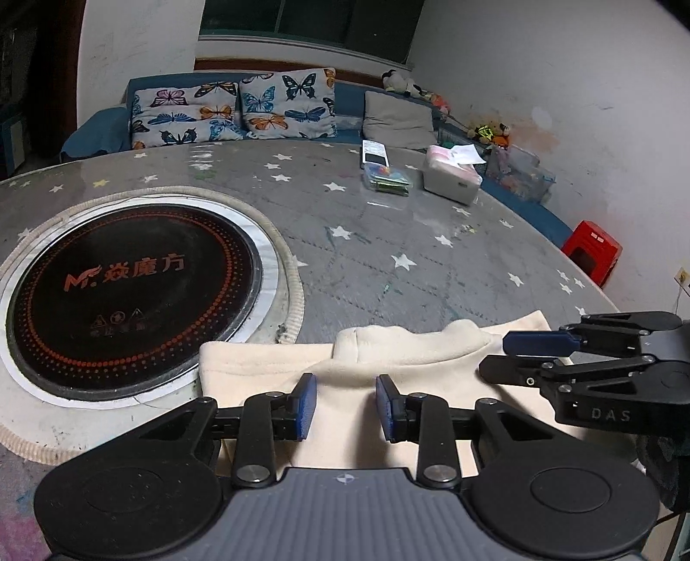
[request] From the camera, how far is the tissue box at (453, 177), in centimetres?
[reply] 45.7
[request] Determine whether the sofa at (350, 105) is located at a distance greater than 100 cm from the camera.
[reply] Yes
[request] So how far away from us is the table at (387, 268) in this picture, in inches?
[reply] 11.5
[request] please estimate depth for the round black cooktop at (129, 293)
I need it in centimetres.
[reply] 20.6
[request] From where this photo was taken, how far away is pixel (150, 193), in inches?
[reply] 12.4
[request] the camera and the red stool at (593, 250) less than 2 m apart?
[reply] Yes
